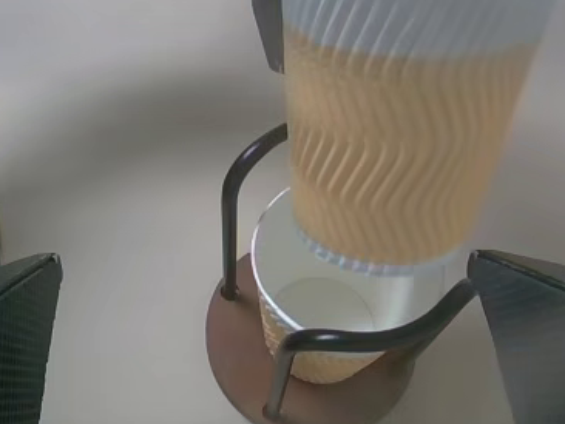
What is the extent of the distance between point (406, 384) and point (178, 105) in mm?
213

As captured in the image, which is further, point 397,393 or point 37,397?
point 397,393

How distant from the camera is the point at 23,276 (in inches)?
3.32

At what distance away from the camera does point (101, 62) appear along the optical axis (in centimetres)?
39.7

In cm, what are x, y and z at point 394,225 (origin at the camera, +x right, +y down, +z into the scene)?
(3.0, 0.4, 17.2)

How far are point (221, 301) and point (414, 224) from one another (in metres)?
0.17

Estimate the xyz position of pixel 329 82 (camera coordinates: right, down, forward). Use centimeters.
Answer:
(1.1, -3.1, 15.1)

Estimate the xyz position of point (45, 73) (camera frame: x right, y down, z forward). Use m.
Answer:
(-0.156, -0.092, 0.388)

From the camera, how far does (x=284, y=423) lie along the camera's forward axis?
0.958 ft

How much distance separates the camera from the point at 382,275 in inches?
7.28

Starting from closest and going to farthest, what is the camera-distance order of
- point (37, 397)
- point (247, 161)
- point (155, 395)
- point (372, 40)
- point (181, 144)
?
point (37, 397)
point (372, 40)
point (247, 161)
point (155, 395)
point (181, 144)

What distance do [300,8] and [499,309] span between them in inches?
3.32

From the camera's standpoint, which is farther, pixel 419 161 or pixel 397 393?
pixel 397 393

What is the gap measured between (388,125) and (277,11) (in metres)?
0.05

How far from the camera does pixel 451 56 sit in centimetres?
13.9

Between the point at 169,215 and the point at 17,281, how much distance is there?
0.27 m

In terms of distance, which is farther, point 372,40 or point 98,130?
point 98,130

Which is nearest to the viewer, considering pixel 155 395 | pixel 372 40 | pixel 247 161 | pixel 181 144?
pixel 372 40

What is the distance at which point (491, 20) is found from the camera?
0.14 metres

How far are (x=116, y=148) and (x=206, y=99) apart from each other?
6.6 cm

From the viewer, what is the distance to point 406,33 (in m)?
0.14

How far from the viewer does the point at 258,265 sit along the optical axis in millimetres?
244

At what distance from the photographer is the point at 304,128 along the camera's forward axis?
0.17m
